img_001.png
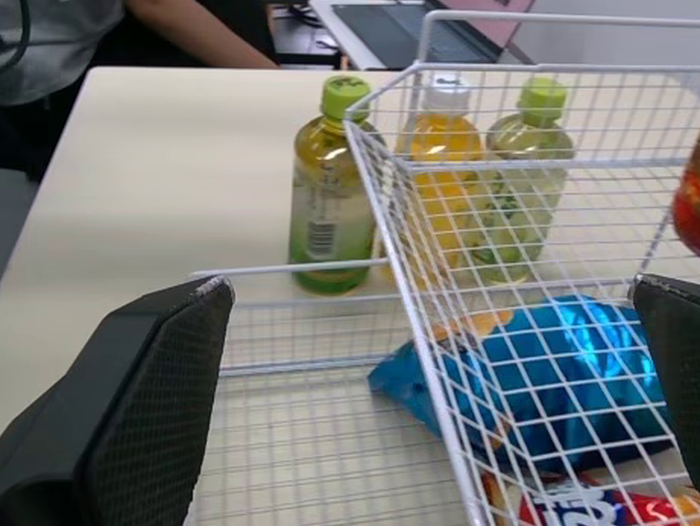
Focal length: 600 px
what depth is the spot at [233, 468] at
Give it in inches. about 12.5 in
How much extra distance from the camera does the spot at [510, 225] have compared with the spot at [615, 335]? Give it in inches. about 4.9 in
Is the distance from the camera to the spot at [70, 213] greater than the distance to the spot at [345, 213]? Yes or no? yes
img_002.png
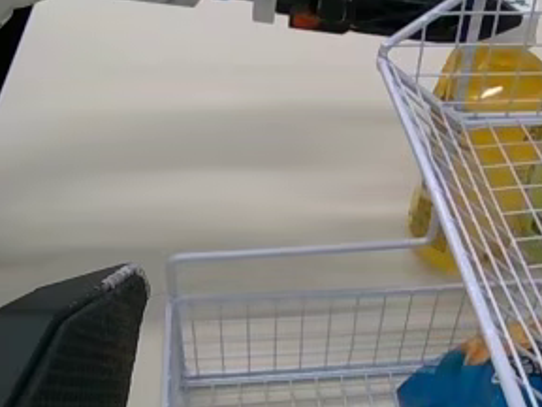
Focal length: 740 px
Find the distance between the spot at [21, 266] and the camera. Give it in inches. about 15.8 in
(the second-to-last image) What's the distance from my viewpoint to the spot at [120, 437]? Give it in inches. about 2.5 in
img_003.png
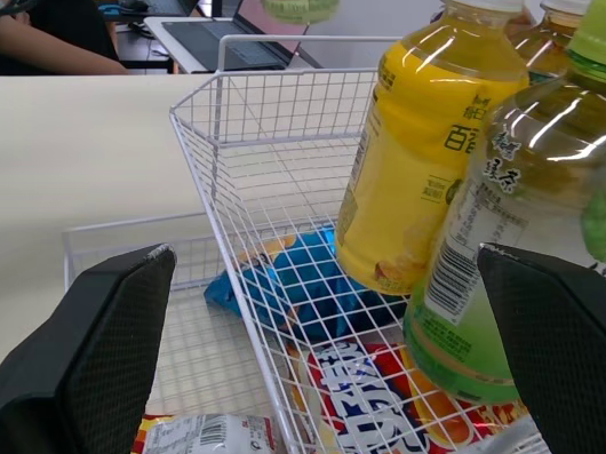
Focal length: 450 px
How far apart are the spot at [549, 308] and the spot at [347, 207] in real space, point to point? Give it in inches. about 6.1 in
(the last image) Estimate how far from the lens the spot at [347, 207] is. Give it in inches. about 9.1 in
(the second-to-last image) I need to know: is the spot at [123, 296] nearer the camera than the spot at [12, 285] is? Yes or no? yes
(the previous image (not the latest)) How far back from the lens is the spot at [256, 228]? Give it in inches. about 16.7 in
